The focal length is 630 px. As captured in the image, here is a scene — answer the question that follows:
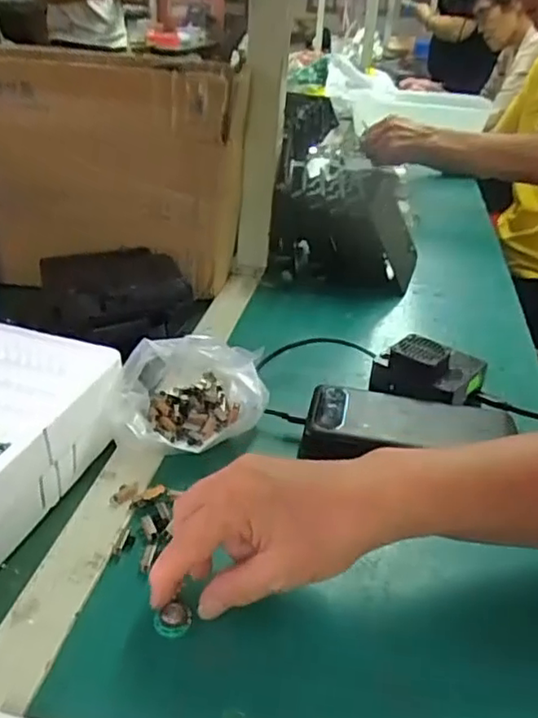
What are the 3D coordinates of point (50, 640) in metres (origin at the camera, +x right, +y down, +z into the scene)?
(-0.116, 0.149, 0.328)

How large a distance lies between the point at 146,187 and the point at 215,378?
248mm

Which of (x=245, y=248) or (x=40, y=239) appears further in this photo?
(x=245, y=248)

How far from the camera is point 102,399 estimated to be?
0.464m

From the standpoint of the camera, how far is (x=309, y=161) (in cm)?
132.6

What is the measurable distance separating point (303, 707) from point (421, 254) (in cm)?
68.7

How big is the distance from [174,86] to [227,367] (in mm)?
291

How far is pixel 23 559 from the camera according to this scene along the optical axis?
1.266 feet

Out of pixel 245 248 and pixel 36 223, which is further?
pixel 245 248

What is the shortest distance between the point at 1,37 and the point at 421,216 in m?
2.136

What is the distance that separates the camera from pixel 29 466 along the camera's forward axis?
15.36 inches

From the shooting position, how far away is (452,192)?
1231 millimetres

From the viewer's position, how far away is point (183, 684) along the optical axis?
0.309 m

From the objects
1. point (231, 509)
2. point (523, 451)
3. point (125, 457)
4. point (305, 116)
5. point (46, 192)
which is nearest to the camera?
point (231, 509)

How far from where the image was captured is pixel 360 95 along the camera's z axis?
1888 millimetres

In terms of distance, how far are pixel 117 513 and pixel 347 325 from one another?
35.0 centimetres

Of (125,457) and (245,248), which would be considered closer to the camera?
(125,457)

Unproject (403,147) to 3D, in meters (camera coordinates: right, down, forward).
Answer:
(0.233, -0.368, 1.113)

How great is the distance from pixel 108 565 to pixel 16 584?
0.057m

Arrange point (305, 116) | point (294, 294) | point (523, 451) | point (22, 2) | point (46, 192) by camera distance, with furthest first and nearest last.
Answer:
point (22, 2) > point (305, 116) > point (294, 294) > point (46, 192) > point (523, 451)

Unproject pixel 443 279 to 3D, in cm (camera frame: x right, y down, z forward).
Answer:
(21.9, -9.9, 79.8)

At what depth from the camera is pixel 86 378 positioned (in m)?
0.469

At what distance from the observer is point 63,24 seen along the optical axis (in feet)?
7.746
